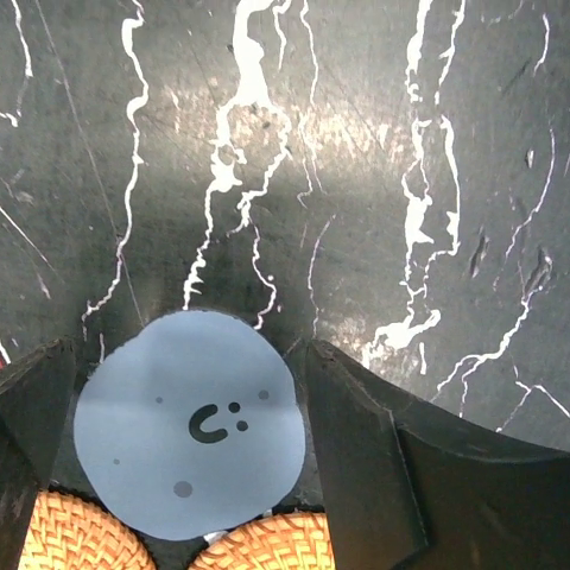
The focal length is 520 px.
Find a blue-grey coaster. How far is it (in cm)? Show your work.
Pixel: (188, 416)
Edge pixels: (88, 477), (291, 376)
Apparent span = √((291 - 88)² + (477 - 376)²) = 227 px
Real span ≈ 8.4 cm
Distance from the camera = focal length · real span / apparent span = 520 · 8.4 / 227 = 19.2 cm
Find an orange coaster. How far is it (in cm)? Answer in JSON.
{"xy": [279, 543], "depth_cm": 19.0}
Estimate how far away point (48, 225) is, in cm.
17.6
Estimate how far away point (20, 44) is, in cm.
16.5
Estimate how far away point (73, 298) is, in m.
0.180
